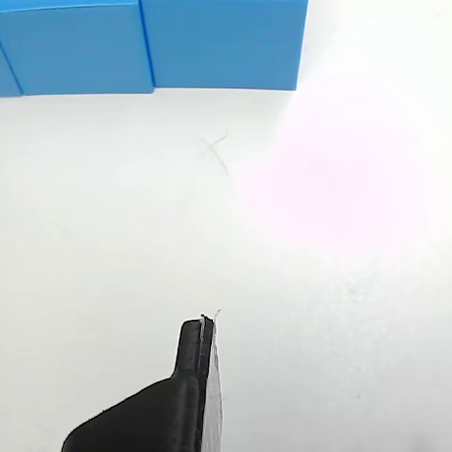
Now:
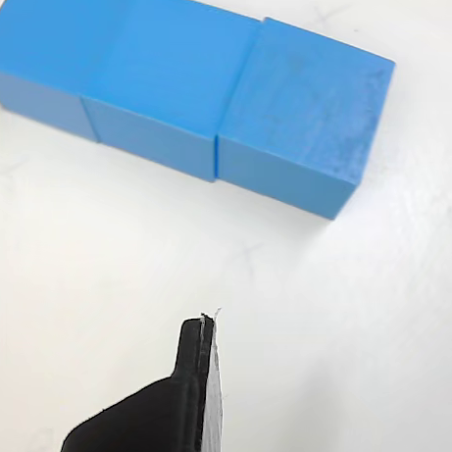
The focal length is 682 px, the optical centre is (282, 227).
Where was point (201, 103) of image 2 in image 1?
out of view
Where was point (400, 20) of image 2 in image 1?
out of view
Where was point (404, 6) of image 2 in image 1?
out of view
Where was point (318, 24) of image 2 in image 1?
out of view
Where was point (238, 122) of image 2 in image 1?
out of view
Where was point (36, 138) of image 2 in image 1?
out of view
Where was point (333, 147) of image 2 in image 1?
out of view
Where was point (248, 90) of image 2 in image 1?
out of view
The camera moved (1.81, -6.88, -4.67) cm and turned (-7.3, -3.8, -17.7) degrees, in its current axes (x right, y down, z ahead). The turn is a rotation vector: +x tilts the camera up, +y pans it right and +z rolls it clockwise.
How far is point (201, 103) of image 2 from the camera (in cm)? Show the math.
Match in image 1: out of view, so can't triangulate
Depth by eye ≈ 22.8 cm
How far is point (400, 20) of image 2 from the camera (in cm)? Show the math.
Match in image 1: out of view, so can't triangulate
Depth by eye ≈ 30.1 cm
